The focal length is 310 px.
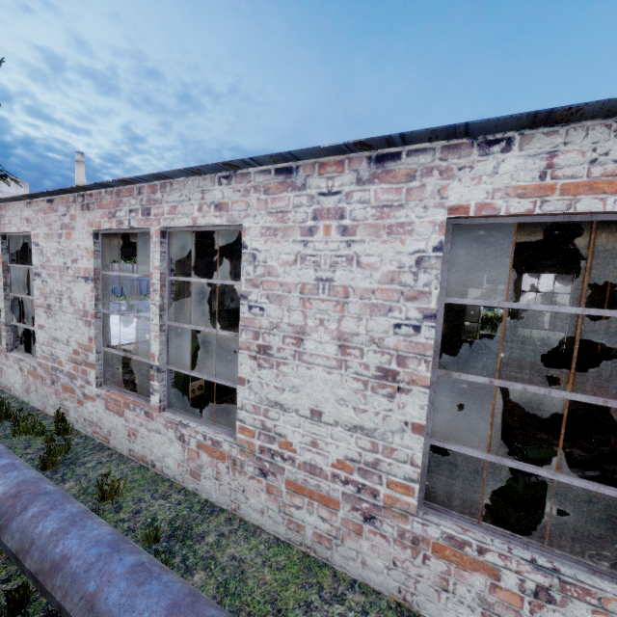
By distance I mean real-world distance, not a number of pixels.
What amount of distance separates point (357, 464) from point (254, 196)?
3.59 m

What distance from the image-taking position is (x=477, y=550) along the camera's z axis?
3.09 metres

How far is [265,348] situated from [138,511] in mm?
3199

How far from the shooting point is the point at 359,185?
3404mm

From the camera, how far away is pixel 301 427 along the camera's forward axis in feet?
13.1

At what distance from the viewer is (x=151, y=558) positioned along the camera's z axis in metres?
2.57

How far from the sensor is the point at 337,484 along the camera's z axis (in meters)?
3.79

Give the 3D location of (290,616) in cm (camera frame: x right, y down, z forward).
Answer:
(-19, 330, 331)

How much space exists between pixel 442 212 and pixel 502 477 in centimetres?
361

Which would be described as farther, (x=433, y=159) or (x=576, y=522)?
(x=576, y=522)

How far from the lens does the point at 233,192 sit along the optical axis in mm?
4242

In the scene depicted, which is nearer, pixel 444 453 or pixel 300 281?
pixel 300 281

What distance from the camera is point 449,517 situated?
3.31 meters

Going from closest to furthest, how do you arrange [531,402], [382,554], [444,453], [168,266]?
[382,554], [168,266], [444,453], [531,402]

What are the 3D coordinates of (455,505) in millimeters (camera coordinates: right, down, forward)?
(2360, 3165, 4953)

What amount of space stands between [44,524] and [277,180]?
13.9 ft

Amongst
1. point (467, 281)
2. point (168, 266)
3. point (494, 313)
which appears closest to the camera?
point (168, 266)

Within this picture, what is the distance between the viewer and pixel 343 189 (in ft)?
11.5

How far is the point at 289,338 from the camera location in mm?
3975

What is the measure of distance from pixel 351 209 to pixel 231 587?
4557mm

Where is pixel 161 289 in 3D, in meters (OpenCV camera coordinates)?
(-2.46, -0.31, 5.16)

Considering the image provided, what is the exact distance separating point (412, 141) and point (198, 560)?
17.9ft

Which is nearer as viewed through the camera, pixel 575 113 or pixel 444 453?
pixel 575 113
